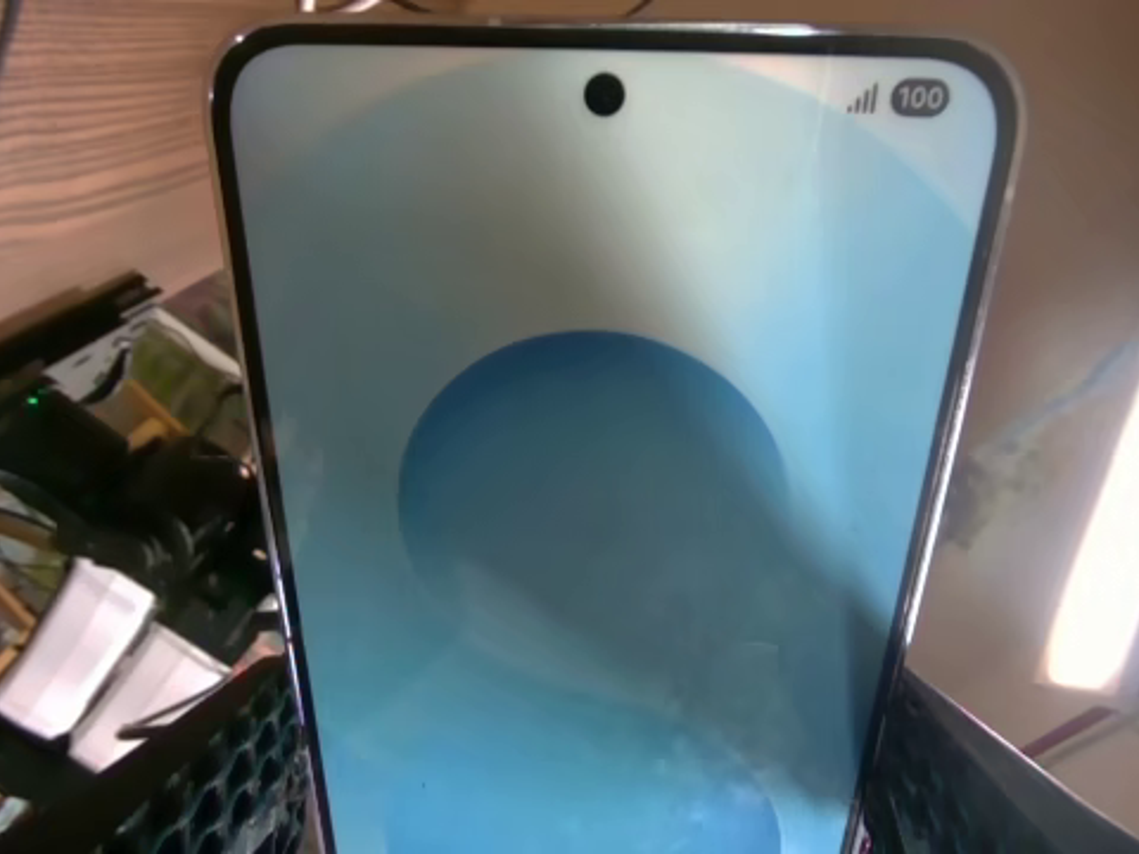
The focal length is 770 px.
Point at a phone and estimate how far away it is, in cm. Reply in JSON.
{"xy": [613, 240], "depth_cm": 6.9}
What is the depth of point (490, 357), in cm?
7.4
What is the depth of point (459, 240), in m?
0.07
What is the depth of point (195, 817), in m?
0.07
